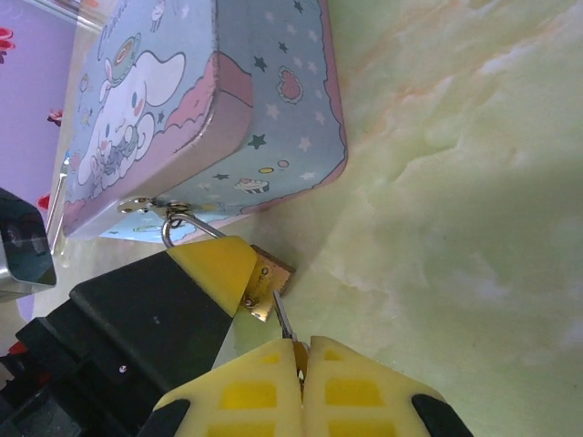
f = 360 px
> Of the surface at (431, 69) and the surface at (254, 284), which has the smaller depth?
The surface at (431, 69)
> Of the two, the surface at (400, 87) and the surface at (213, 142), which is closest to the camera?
The surface at (213, 142)
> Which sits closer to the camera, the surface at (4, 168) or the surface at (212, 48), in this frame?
The surface at (212, 48)
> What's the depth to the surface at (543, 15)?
Roughly 11.7 cm
